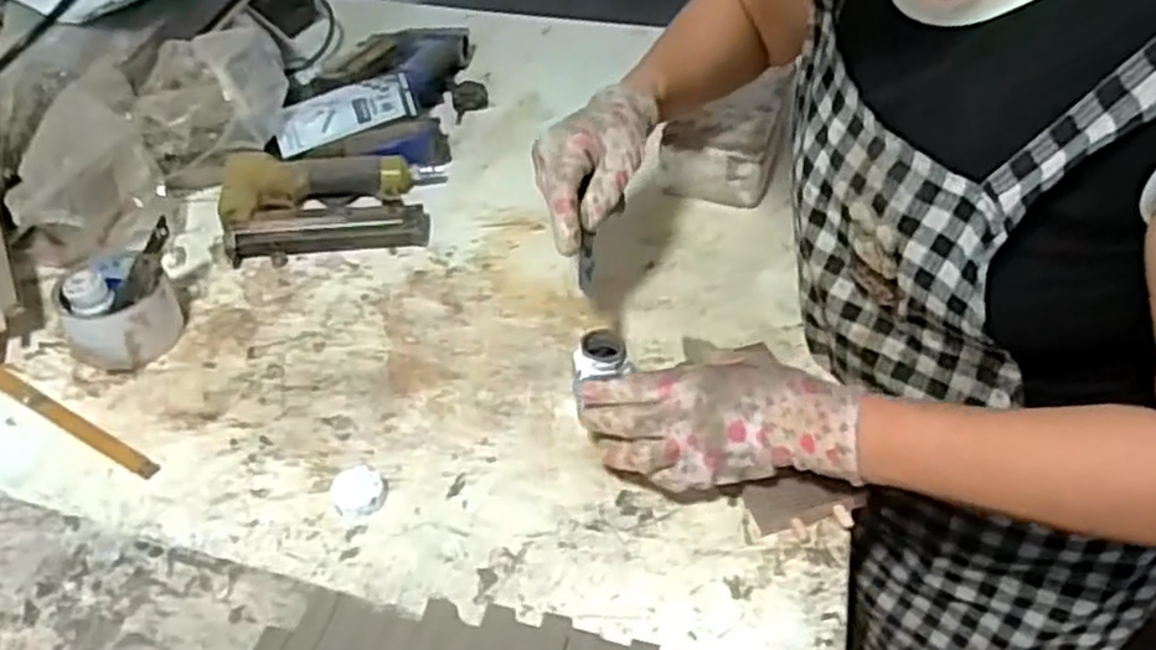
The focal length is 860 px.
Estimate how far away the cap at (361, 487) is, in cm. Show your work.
Endpoints: (329, 491), (386, 491)
Actual size ≈ 3.9 cm
Apparent size = 386 - 329 = 57 px
Depth = focal length × actual size / apparent size = 860 × 3.9 / 57 = 58.8 cm
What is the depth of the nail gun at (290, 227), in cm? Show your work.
Endpoints: (223, 237), (430, 219)
Actual size ≈ 19.5 cm
Apparent size = √((430 - 223)² + (237 - 219)²) = 208 px
Depth = focal length × actual size / apparent size = 860 × 19.5 / 208 = 80.6 cm
